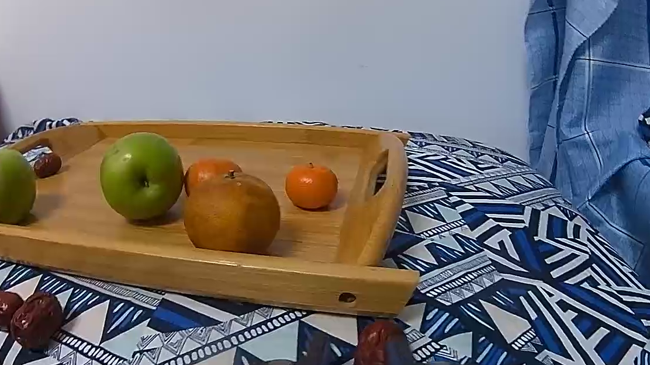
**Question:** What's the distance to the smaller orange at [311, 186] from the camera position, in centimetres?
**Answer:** 28.3

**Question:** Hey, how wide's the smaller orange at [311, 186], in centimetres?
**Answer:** 3.5

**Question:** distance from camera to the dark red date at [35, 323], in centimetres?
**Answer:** 16.2

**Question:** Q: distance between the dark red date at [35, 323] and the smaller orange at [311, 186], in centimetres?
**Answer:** 18.7

